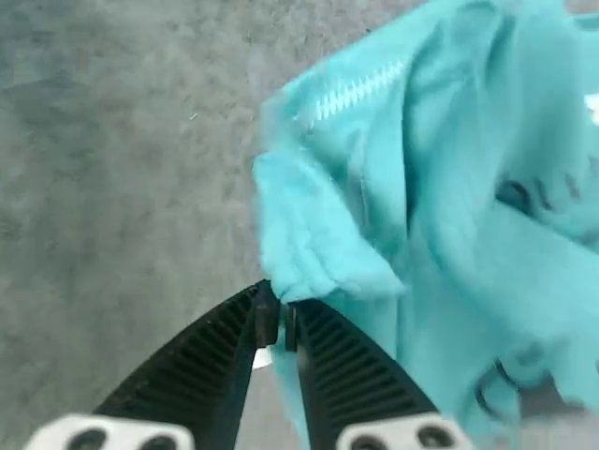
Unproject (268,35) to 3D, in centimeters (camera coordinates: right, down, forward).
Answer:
(-1.4, -6.5, 14.4)

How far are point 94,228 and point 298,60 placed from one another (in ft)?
0.32

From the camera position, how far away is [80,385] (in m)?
0.19

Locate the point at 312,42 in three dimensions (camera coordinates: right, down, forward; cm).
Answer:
(0.1, -6.3, 14.6)

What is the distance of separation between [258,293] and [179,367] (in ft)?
0.12

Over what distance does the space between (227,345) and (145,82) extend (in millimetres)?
98

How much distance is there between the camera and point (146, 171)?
15.6 cm

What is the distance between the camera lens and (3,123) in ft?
0.48

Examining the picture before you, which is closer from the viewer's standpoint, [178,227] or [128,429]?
[128,429]

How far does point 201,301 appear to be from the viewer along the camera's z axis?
6.93 inches

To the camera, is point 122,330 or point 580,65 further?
point 122,330

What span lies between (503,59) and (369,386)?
106 mm

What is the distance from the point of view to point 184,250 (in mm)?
168

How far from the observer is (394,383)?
90mm

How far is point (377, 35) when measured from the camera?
137mm

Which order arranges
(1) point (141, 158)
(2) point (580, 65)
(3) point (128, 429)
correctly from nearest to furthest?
(3) point (128, 429)
(2) point (580, 65)
(1) point (141, 158)

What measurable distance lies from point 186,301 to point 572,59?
0.16 meters

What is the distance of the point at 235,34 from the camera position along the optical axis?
144 mm

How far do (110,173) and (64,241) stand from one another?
0.03m

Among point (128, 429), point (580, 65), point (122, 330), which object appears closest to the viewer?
point (128, 429)

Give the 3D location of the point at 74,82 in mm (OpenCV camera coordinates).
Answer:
(-80, -49, 145)

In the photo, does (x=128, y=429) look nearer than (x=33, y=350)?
Yes

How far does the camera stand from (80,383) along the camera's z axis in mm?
186
